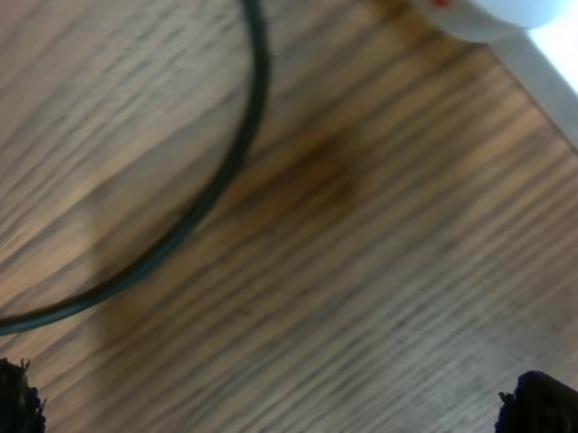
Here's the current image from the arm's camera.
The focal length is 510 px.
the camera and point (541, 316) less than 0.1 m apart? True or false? False.
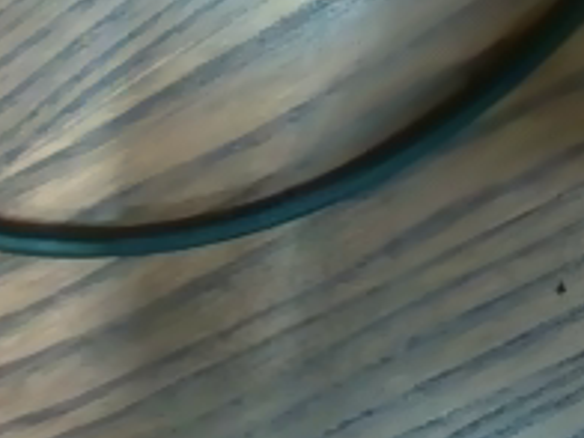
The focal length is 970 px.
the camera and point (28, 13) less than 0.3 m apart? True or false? True.
